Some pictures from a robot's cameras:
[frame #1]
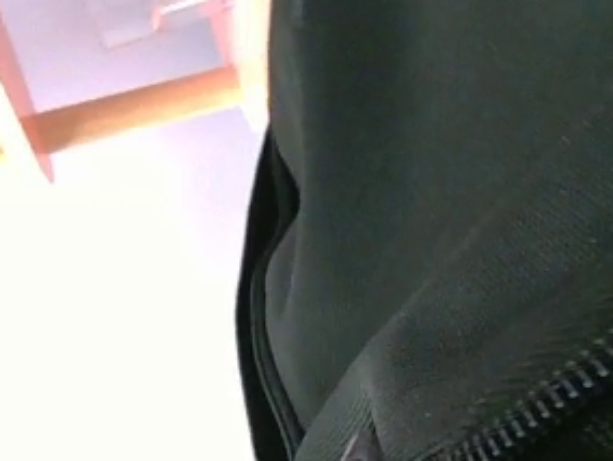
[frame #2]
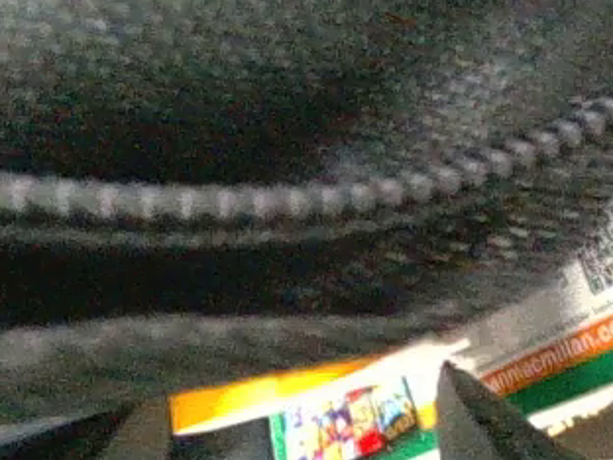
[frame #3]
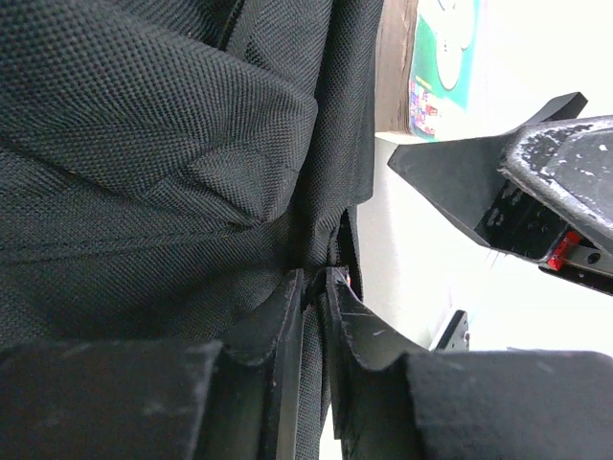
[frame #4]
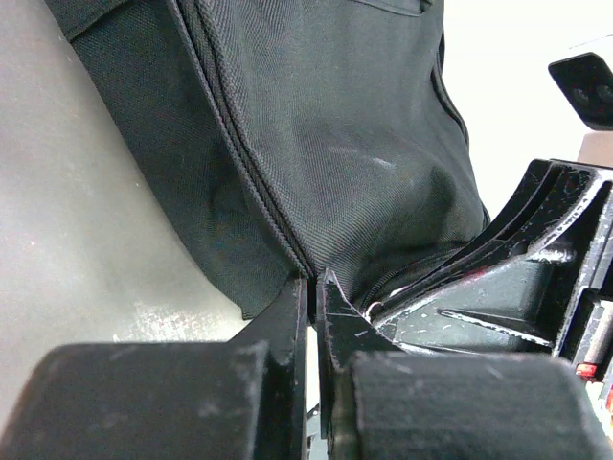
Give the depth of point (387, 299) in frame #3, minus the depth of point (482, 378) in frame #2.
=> 0.169 m.
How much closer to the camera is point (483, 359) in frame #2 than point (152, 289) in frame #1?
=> 0.646 m.
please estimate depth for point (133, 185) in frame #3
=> 0.088 m.
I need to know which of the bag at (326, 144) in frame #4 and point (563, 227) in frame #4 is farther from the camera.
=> The bag at (326, 144) in frame #4.
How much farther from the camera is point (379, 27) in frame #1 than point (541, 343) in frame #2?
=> 0.100 m.
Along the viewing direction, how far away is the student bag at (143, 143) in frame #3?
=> 0.083 m.
